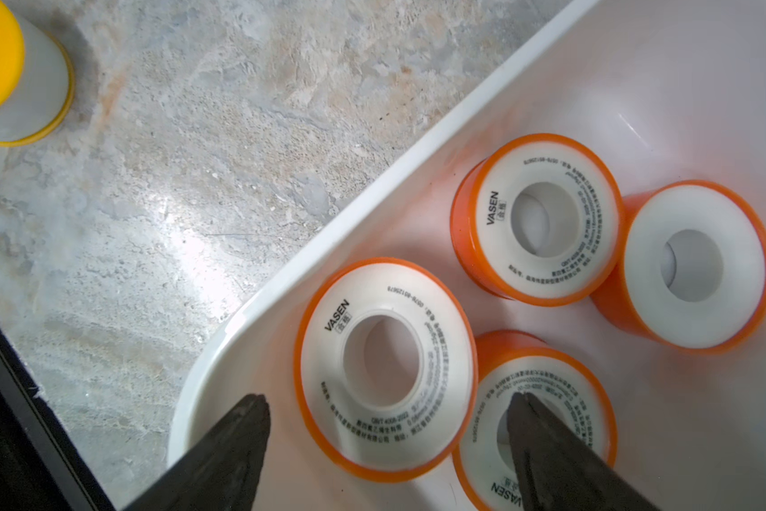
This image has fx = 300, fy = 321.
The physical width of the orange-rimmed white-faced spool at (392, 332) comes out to 0.071 m.
